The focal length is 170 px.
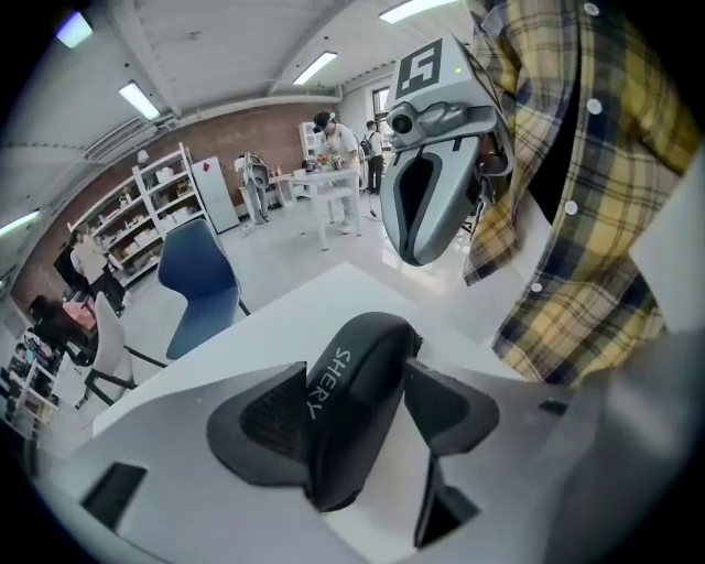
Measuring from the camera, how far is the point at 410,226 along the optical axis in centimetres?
13.0

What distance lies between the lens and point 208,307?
28.19 inches

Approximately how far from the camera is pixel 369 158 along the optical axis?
2.982 m

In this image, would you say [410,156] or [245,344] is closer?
[410,156]

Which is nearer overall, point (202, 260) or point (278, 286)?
point (202, 260)

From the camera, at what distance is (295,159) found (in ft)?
10.982

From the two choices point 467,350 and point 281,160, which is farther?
point 281,160

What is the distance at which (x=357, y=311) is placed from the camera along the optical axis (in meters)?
0.216

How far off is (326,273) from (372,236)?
1905mm

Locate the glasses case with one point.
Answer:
[359, 357]

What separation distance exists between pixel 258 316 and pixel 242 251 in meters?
2.514

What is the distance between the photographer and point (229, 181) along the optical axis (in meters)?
2.774

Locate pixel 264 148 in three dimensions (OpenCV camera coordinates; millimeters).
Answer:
(-1991, -2901, 2841)

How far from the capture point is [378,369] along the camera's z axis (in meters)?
0.095

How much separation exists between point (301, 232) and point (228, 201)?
6.465 feet

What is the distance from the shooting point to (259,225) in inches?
111.38

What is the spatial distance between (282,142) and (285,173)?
731 mm

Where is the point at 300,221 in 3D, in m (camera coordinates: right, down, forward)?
(-0.929, -0.971, 2.656)
